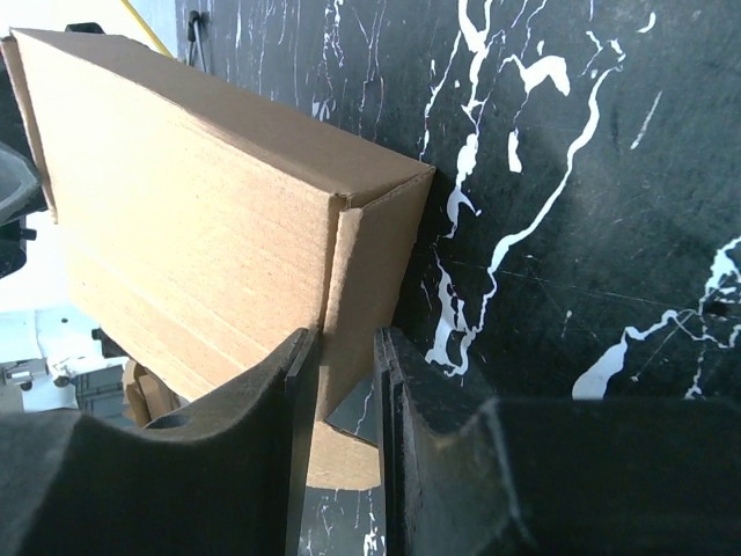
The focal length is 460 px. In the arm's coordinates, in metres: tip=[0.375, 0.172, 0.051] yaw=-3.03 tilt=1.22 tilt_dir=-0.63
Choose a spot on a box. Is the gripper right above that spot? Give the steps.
Box: at (227, 222)
Where the gripper would land: (346, 333)
Error right in the picture ≈ -0.025 m
Error up in the picture ≈ 0.035 m
Picture right, in the arm's axes = (cos(yaw), sin(yaw)) = (cos(-3.03), sin(-3.03)) = (-0.994, -0.111)
Picture up, in the arm's axes = (-sin(yaw), cos(yaw)) = (0.111, -0.994)
Move = error right × picture right + error up × picture up = -0.025 × (-0.994, -0.111) + 0.035 × (0.111, -0.994) = (0.029, -0.032) m
Goal = tip + move = (0.375, 0.172) + (0.029, -0.032) = (0.404, 0.140) m
Length of the move = √(0.029² + (-0.032)²) = 0.043 m
Lined up (within 0.02 m)? 0.043 ≥ 0.02, so no
